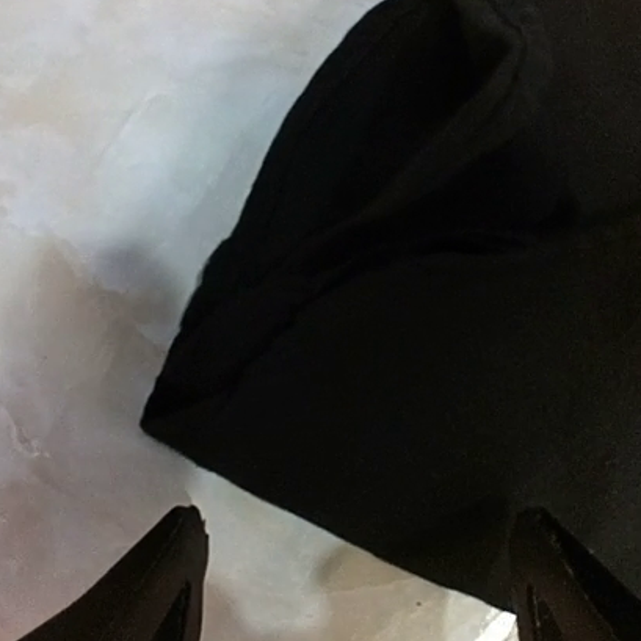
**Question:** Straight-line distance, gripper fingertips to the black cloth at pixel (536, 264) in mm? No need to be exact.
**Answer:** 72 mm

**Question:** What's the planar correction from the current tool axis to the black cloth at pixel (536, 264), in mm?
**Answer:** right: 41 mm; up: 36 mm

